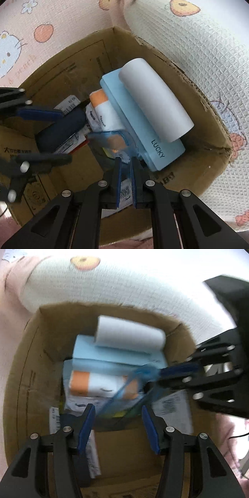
In terms of depth, which comes first from the camera: the point at x=39, y=423 or the point at x=129, y=449?
=> point at x=39, y=423
Estimate the distance that separates the point at x=155, y=288 and the cardboard box located at x=32, y=368. In centimeters, please. Leave out the unit.
=> 24.4
checking depth order, the point at x=148, y=455 or the cardboard box located at x=32, y=368 nearer the camera?
=> cardboard box located at x=32, y=368
Less than 10 centimeters between the lens and the point at x=172, y=404?
=> no
distance camera the point at x=155, y=288
In centimeters, please. Leave out the unit.
=> 17.8
How far is the point at x=78, y=401 located from the point at x=129, y=449? In centimeters, please. Leave out the unit.
=> 15.1
Given 30 centimeters, is the point at x=52, y=380 nearer the camera than that?
=> yes
How far away does the point at x=78, y=401 sit from the point where this was shot? In centimeters, please. Leave out the unit.
=> 19.1
